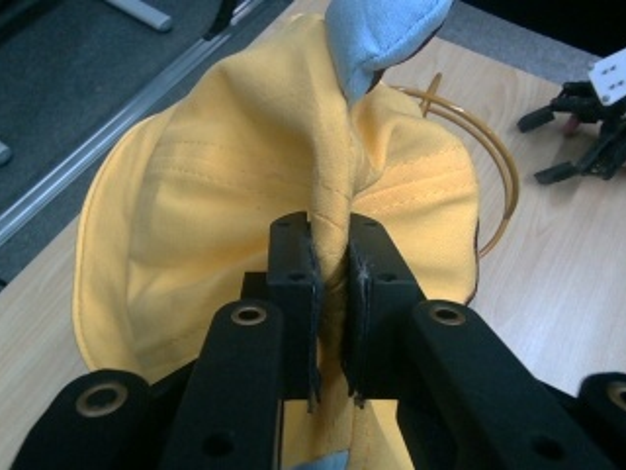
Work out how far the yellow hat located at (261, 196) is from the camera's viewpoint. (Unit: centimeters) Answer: Close to 14.2 cm.
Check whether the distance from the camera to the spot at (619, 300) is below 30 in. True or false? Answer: true
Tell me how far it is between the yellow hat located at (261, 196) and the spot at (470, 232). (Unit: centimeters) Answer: Around 7.5 cm.
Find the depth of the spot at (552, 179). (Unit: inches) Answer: The camera is 20.4 in from the spot at (552, 179).
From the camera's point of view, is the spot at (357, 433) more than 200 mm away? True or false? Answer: false
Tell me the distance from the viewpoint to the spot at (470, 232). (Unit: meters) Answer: About 0.154 m from the camera.
